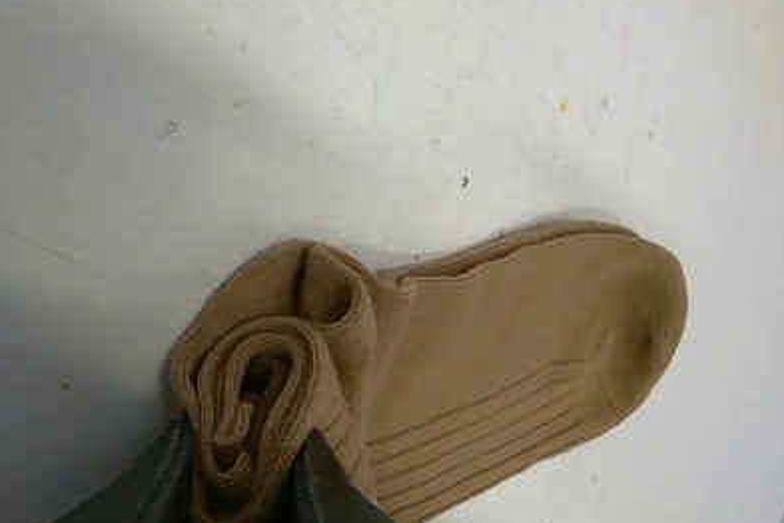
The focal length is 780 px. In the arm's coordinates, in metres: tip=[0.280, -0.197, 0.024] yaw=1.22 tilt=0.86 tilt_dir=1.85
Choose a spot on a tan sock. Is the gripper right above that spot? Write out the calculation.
Tan sock: pixel (451, 372)
Where the gripper would land: (247, 441)
Offset right in the image ≈ 0.080 m
Offset up in the image ≈ -0.014 m, ignoring height (the point only appears above the landing spot because of the viewpoint)
Image right, in the arm's axes = (cos(yaw), sin(yaw)) = (cos(1.22), sin(1.22)) = (0.344, 0.939)
Image up, in the arm's axes = (-sin(yaw), cos(yaw)) = (-0.939, 0.344)
Move = offset right · image right + offset up · image up = 0.080 · (0.344, 0.939) + (-0.014) · (-0.939, 0.344) = (0.041, 0.070) m
New position = tip + move = (0.280, -0.197) + (0.041, 0.070) = (0.321, -0.127) m
Distance to move = √(0.041² + 0.070²) = 0.081 m
Lined up (within 0.02 m)? 0.081 ≥ 0.02, so no
